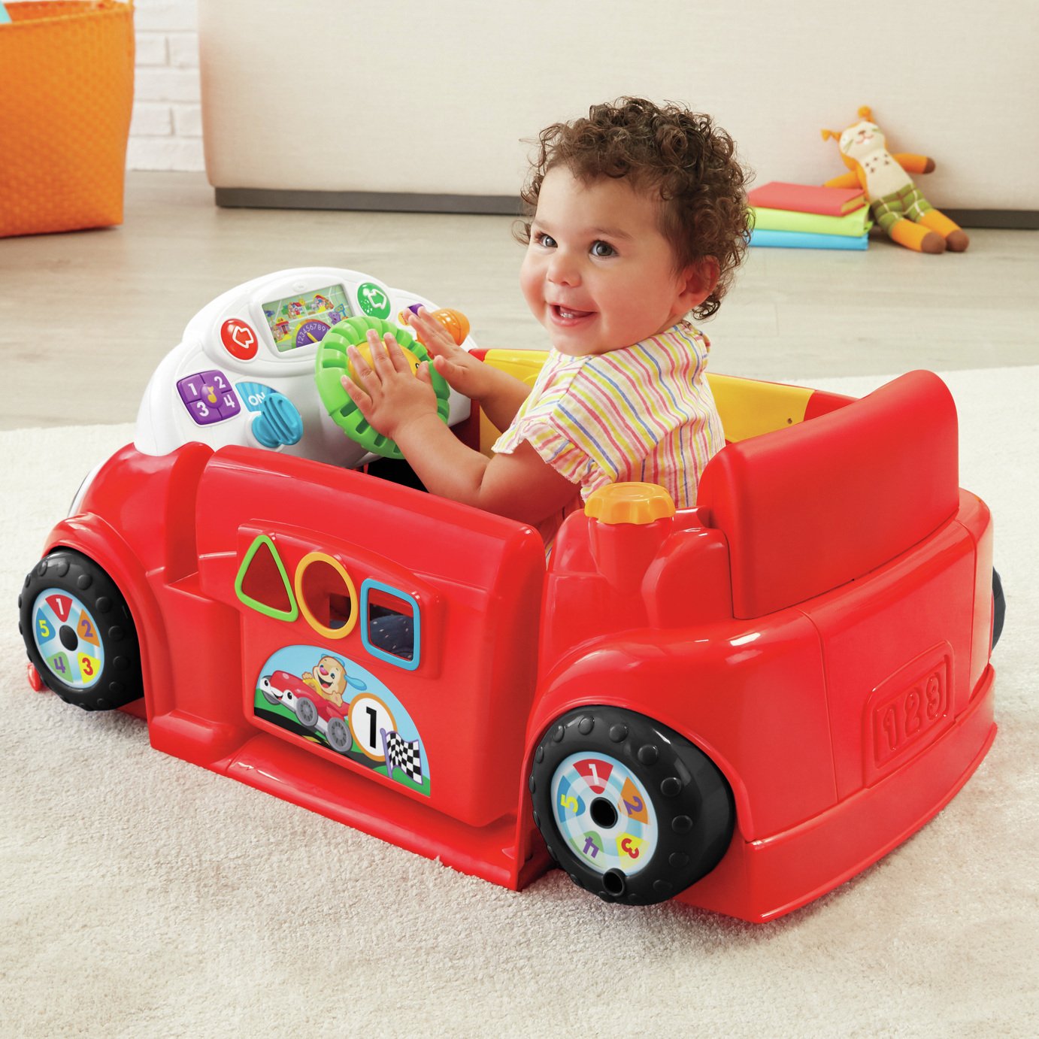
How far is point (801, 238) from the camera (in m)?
2.33
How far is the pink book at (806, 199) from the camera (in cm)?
234.2
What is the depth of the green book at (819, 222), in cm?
231.6
